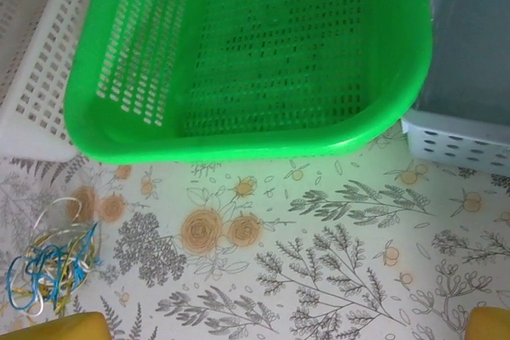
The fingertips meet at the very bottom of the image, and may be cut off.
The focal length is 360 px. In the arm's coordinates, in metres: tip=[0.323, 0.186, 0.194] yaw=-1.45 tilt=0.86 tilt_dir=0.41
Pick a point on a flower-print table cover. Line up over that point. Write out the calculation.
Flower-print table cover: at (311, 284)
Where the gripper would land: (365, 329)
Offset right in the image ≈ -0.037 m
Offset up in the image ≈ 0.033 m
Image right, in the arm's axes = (cos(yaw), sin(yaw)) = (cos(-1.45), sin(-1.45)) = (0.121, -0.993)
Image up, in the arm's axes = (-sin(yaw), cos(yaw)) = (0.993, 0.121)
Move = offset right * image right + offset up * image up = -0.037 * (0.121, -0.993) + 0.033 * (0.993, 0.121) = (0.028, 0.041) m
Target = tip + move = (0.323, 0.186) + (0.028, 0.041) = (0.351, 0.227) m
Length of the move = sqrt(0.028^2 + 0.041^2) = 0.050 m
Lined up before the move (within 0.02 m)? 0.050 >= 0.02, so no
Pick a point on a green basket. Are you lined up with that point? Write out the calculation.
Green basket: at (200, 65)
Where the gripper would land: (365, 329)
Offset right in the image ≈ -0.141 m
Offset up in the image ≈ 0.257 m
Image right, in the arm's axes = (cos(yaw), sin(yaw)) = (cos(-1.45), sin(-1.45)) = (0.121, -0.993)
Image up, in the arm's axes = (-sin(yaw), cos(yaw)) = (0.993, 0.121)
Move = offset right * image right + offset up * image up = -0.141 * (0.121, -0.993) + 0.257 * (0.993, 0.121) = (0.238, 0.171) m
Target = tip + move = (0.323, 0.186) + (0.238, 0.171) = (0.561, 0.357) m
Length of the move = sqrt(0.238^2 + 0.171^2) = 0.293 m
Lined up (within 0.02 m)? 0.293 >= 0.02, so no
